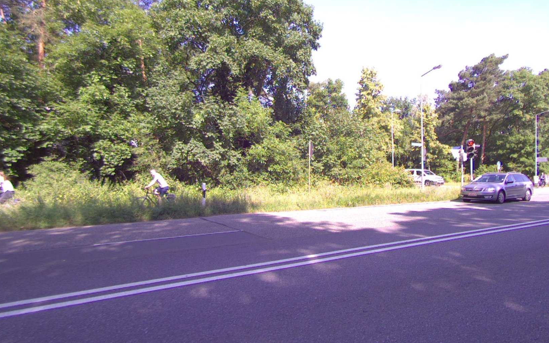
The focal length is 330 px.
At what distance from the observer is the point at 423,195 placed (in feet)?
55.0

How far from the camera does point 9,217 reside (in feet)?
28.2

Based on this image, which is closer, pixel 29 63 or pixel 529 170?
pixel 29 63

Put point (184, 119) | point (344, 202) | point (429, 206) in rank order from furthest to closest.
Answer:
1. point (184, 119)
2. point (344, 202)
3. point (429, 206)

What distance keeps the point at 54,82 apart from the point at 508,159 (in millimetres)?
51935

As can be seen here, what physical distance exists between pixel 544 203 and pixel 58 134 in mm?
20846

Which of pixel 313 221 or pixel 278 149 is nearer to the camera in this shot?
pixel 313 221

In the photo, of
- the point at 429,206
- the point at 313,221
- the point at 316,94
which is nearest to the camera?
the point at 313,221

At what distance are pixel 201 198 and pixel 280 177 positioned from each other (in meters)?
7.85

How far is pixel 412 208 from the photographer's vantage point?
1201 centimetres

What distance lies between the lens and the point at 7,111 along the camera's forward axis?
14.8 m

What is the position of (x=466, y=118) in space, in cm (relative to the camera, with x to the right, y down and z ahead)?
(2737, -722, 4661)

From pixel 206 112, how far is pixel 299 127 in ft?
39.4

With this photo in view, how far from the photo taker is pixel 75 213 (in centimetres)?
939

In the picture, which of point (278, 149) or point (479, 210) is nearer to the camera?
point (479, 210)

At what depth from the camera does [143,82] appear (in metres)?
18.7

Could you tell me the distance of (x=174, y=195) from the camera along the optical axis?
11.3 metres

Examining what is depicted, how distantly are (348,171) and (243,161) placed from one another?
696 centimetres

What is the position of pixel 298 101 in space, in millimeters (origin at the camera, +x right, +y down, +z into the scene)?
(1851, -5274, 25670)

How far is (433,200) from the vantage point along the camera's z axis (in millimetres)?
15332

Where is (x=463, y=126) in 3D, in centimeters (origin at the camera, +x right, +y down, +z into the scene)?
(2809, -647, 4853)

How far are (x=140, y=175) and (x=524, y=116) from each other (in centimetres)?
4661

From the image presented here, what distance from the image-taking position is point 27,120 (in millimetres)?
14727
